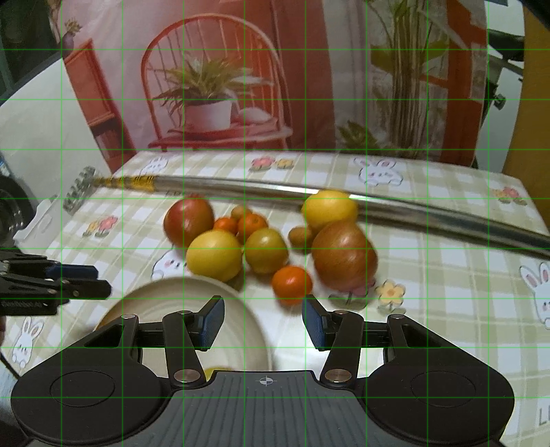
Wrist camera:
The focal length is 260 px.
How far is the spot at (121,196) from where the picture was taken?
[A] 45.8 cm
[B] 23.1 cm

A

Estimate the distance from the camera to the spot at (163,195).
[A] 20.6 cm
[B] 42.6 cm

B

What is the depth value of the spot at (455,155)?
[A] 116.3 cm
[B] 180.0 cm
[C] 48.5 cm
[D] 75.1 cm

C

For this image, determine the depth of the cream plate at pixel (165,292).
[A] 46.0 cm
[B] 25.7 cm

B

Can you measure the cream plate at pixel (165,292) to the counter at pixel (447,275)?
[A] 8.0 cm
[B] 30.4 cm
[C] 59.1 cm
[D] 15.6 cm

B

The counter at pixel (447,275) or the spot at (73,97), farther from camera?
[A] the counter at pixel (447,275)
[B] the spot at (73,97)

B

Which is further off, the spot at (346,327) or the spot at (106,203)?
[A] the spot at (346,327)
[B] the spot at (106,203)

B

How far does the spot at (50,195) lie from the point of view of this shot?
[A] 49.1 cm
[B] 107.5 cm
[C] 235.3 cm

B

